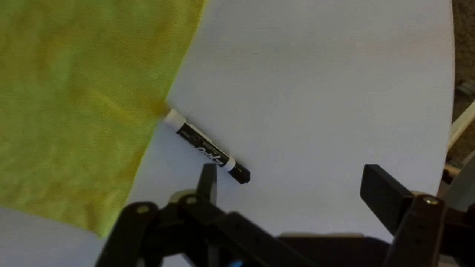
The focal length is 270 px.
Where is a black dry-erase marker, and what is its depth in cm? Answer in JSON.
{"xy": [175, 121], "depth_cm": 27.4}
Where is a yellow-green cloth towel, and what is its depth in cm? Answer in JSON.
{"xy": [93, 52], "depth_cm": 25.0}
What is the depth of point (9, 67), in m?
0.250
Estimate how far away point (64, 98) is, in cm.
26.5
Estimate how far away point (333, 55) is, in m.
0.269
